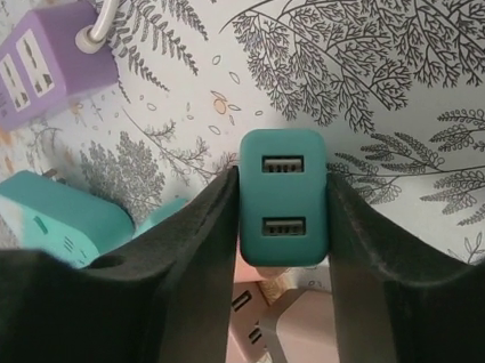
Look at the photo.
Is the teal plug less than 1.6 in from the gripper's fingertips? yes
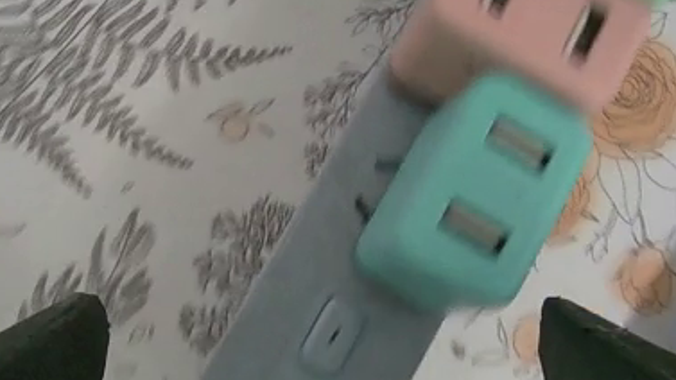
Is the teal plug at pixel 474,212 less than 1.2 in from the gripper's fingertips? no
